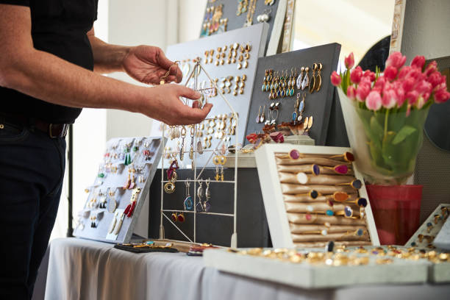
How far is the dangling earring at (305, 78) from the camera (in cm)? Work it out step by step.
Opposite edges: (307, 67), (304, 90)
Physical span: about 7.2 cm
Span in pixels = sqrt((307 - 304)^2 + (90 - 67)^2) = 23 px
Focal length: about 490 px
Depth = focal length * physical span / span in pixels = 490 * 7.2 / 23 = 153.4 cm
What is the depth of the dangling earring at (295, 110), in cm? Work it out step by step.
Opposite edges: (298, 93), (294, 123)
Physical span: about 9.6 cm
Span in pixels = sqrt((298 - 294)^2 + (123 - 93)^2) = 30 px
Depth = focal length * physical span / span in pixels = 490 * 9.6 / 30 = 156.8 cm
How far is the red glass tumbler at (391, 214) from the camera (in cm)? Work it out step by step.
Opposite edges: (394, 185), (394, 245)
Physical span: about 14.7 cm
Span in pixels = 245 - 185 = 60 px
Depth = focal length * physical span / span in pixels = 490 * 14.7 / 60 = 120.0 cm
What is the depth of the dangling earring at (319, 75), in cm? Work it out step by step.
Opposite edges: (320, 63), (318, 91)
Physical span: about 8.6 cm
Span in pixels = sqrt((320 - 318)^2 + (91 - 63)^2) = 28 px
Depth = focal length * physical span / span in pixels = 490 * 8.6 / 28 = 150.5 cm
